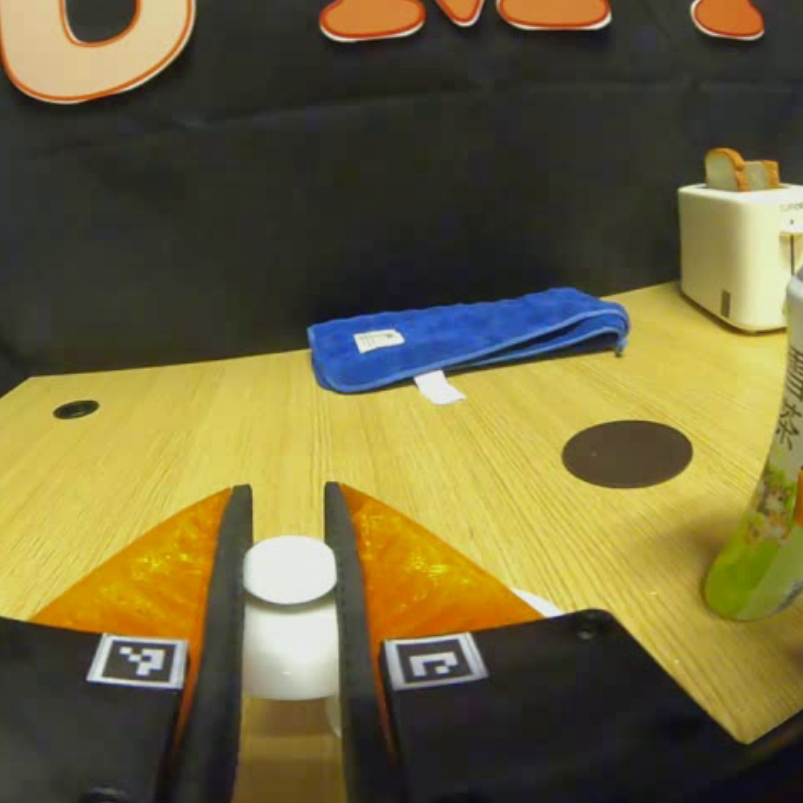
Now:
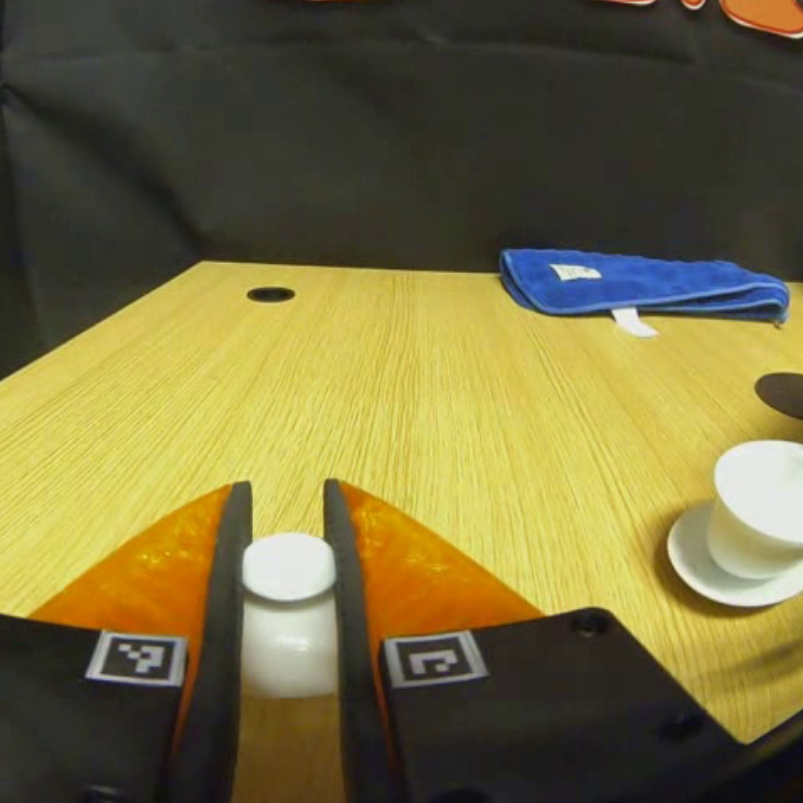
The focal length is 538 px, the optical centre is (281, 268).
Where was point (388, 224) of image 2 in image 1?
[183, 318]
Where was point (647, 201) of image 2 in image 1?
[453, 246]
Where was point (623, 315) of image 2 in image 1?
[428, 381]
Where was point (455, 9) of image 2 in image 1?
[209, 86]
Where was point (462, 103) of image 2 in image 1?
[229, 184]
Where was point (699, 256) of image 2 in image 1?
[530, 288]
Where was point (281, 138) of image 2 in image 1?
[63, 249]
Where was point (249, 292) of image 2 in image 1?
[58, 409]
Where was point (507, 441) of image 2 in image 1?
hidden
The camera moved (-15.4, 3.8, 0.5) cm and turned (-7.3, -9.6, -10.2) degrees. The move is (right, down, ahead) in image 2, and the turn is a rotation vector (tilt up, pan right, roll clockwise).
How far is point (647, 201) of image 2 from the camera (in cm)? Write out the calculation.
Same point in image 1: (453, 246)
Lens distortion: too large to triangulate
Depth ~ 58.2 cm
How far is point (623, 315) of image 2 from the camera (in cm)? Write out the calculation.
Same point in image 1: (428, 381)
Lens distortion: too large to triangulate
Depth ~ 51.6 cm
